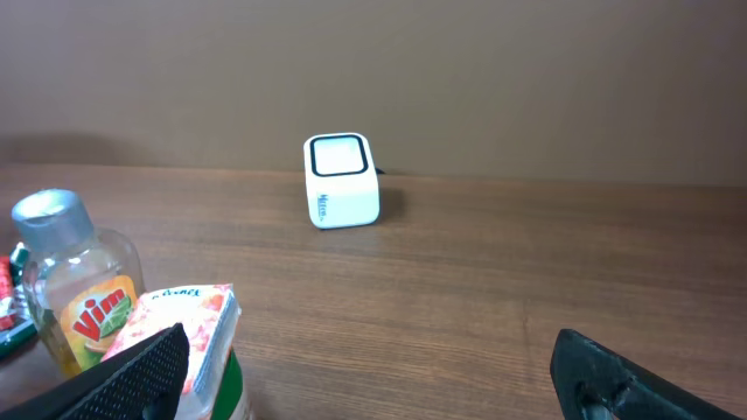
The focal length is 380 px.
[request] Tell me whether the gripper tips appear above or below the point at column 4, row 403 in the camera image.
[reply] above
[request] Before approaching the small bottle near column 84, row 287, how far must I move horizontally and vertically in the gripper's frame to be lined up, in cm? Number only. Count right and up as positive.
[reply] [-17, -6]
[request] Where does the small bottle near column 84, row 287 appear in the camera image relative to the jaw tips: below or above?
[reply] above
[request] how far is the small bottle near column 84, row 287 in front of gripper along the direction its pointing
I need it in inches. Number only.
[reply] 4
